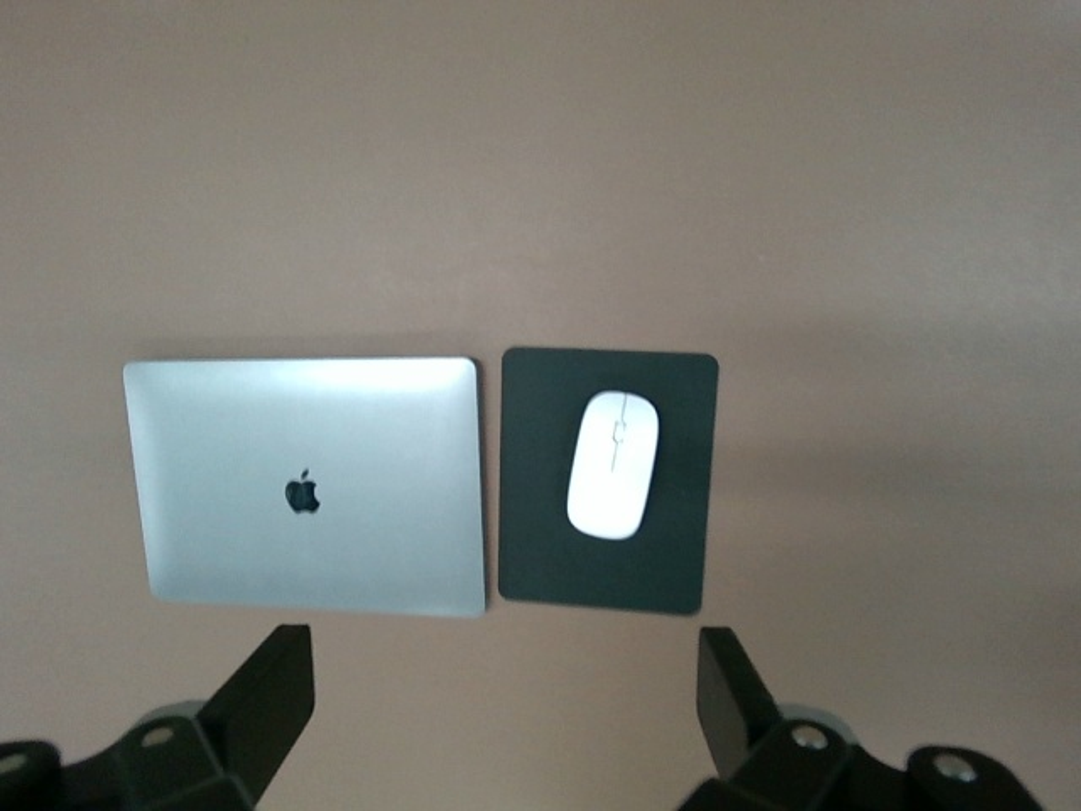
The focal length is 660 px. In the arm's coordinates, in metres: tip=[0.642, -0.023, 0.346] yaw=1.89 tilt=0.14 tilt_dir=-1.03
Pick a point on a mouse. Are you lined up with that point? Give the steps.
Mouse: at (620, 426)
Where the gripper would land: (592, 443)
Error right in the picture ≈ 0.021 m
Error up in the picture ≈ 0.012 m
Picture right, in the arm's axes = (cos(yaw), sin(yaw)) = (cos(1.89), sin(1.89)) = (-0.314, 0.949)
Picture up, in the arm's axes = (-sin(yaw), cos(yaw)) = (-0.949, -0.314)
Move = error right × picture right + error up × picture up = 0.021 × (-0.314, 0.949) + 0.012 × (-0.949, -0.314) = (-0.018, 0.016) m
New position = tip + move = (0.642, -0.023) + (-0.018, 0.016) = (0.624, -0.007) m
Distance to move = √((-0.018)² + 0.016²) = 0.024 m
Lined up (within 0.02 m)? 0.024 ≥ 0.02, so no
